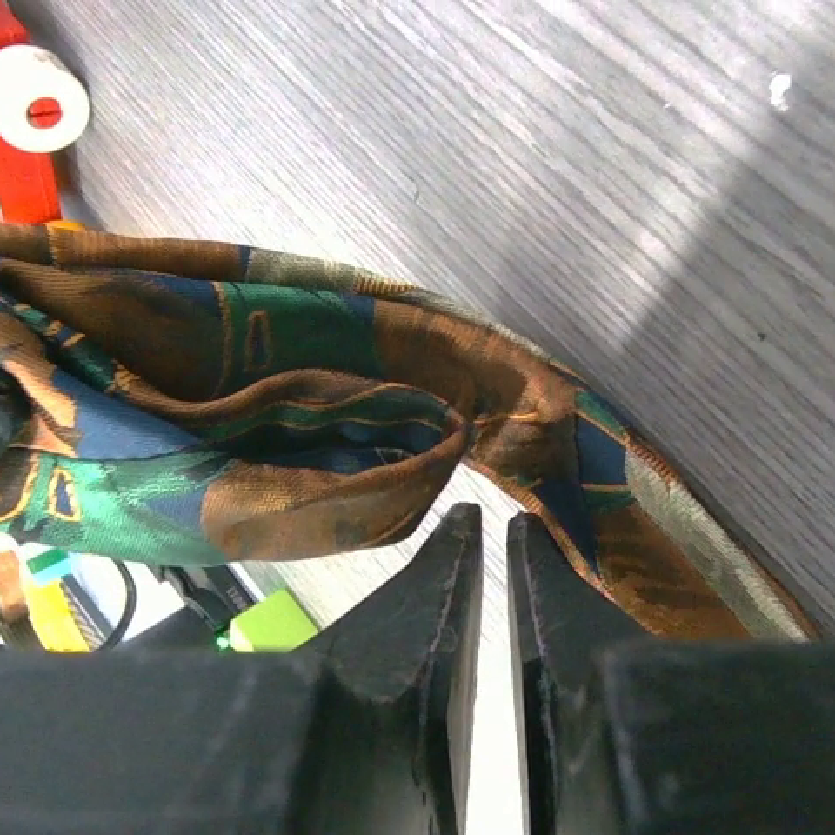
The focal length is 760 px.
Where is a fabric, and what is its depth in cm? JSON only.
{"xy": [268, 392], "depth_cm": 10.5}
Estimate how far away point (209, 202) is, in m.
0.199
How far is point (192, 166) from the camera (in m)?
0.196
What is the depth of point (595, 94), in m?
0.104
